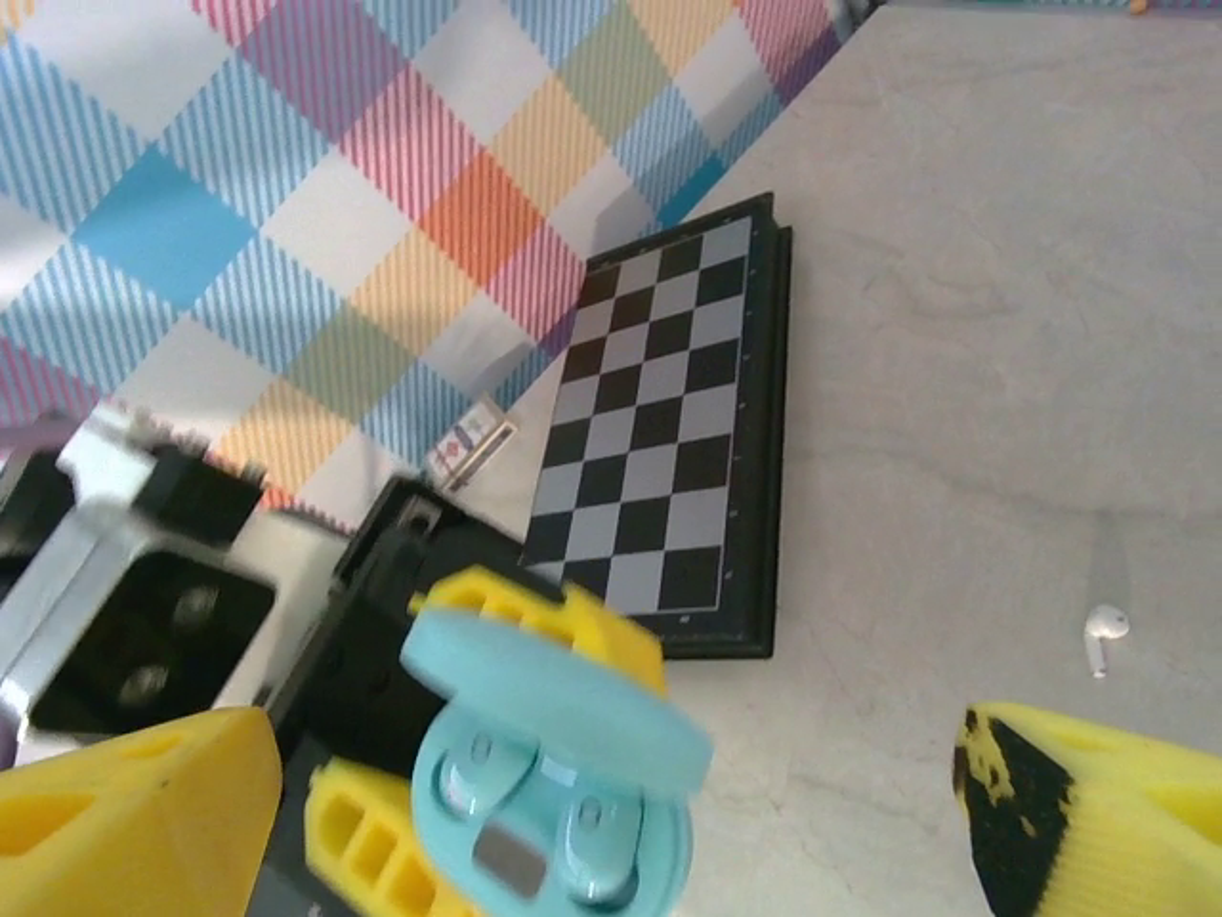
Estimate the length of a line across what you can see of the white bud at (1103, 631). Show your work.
True size: about 2.9 cm
Edges: (1088, 663), (1115, 608)
Apparent size = sqrt((1115 - 1088)^2 + (663 - 608)^2) = 61 px
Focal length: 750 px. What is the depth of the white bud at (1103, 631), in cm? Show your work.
Distance from the camera = focal length * true size / apparent size = 750 * 2.9 / 61 = 35.7 cm
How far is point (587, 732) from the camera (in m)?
0.12
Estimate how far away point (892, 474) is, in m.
0.46
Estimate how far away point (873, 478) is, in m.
0.46
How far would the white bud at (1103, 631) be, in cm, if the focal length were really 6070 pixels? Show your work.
Distance from the camera = focal length * true size / apparent size = 6070 * 2.9 / 61 = 288.6 cm
